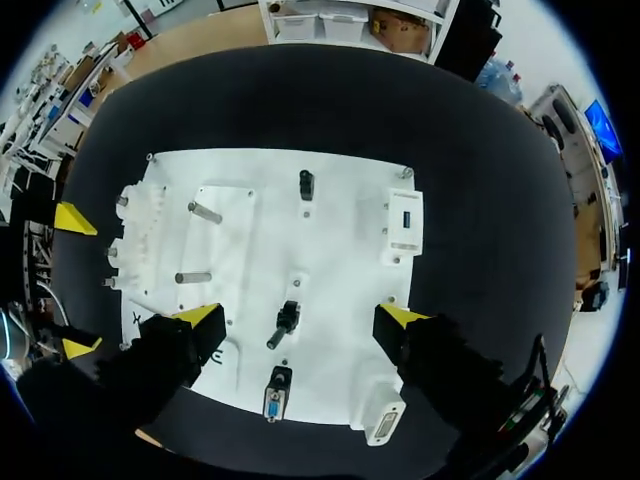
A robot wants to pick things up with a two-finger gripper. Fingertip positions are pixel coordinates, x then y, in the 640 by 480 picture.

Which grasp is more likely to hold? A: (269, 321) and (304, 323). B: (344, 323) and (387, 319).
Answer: A

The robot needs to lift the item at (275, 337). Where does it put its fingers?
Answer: [[262, 317], [312, 320]]

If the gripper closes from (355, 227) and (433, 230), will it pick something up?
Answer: Yes

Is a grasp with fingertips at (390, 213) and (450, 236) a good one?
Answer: No

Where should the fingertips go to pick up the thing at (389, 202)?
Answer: [[366, 225], [426, 233]]

